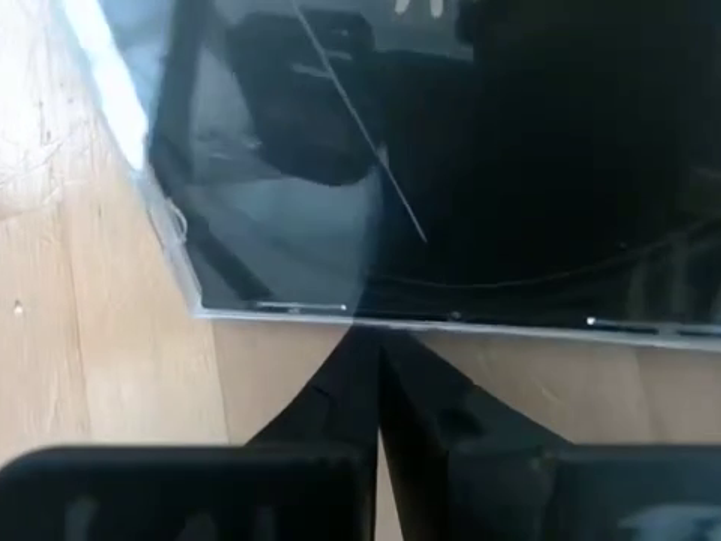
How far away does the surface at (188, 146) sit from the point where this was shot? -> That's 119 mm.
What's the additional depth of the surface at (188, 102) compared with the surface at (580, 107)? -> Close to 23 mm.
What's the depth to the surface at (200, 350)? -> Estimated at 119 mm.
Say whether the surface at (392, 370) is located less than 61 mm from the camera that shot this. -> no
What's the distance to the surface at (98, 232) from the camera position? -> Its depth is about 128 mm.
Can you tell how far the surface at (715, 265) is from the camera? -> 89 mm.
